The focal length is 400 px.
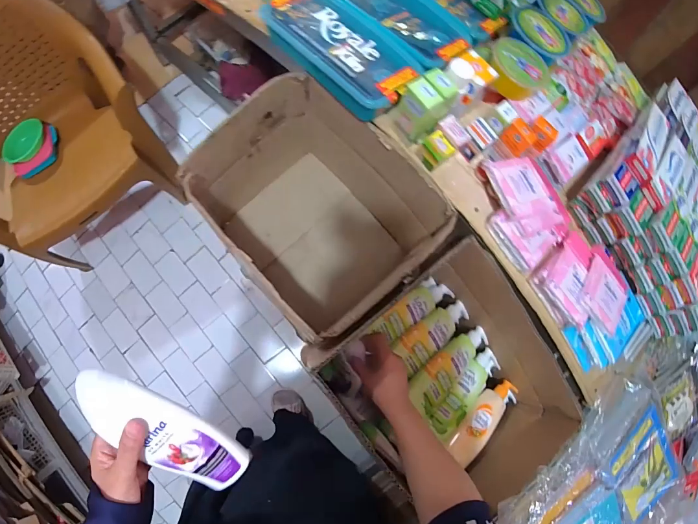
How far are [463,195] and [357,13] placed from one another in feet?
1.096

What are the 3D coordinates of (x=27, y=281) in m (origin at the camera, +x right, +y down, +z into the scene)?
(-1.251, 0.053, 1.189)

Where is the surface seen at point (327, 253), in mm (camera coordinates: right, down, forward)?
(-48, -19, 880)

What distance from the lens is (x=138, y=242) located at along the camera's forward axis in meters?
1.275

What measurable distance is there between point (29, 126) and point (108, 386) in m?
1.110

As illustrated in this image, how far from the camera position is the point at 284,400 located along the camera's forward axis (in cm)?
121.1

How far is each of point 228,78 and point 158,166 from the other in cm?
40.3

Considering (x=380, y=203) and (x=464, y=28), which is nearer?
(x=464, y=28)

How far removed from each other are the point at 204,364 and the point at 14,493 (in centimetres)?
75.8

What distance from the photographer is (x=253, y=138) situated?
0.676m

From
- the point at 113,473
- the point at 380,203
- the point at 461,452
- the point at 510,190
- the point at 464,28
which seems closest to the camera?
the point at 113,473

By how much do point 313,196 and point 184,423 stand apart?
0.669 metres

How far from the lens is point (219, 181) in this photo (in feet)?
2.293

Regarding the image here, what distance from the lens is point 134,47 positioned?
1356mm

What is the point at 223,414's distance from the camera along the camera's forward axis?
1.190m

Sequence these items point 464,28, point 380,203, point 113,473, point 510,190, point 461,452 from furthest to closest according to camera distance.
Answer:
point 380,203, point 461,452, point 464,28, point 510,190, point 113,473

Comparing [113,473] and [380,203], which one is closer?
[113,473]

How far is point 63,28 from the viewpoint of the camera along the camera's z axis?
2.496 ft

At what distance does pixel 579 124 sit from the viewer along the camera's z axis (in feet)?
1.958

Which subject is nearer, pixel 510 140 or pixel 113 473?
pixel 113 473

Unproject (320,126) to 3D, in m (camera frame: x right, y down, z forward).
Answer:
(-0.047, -0.270, 0.764)

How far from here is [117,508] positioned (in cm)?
23.4

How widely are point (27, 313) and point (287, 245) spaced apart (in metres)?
1.164
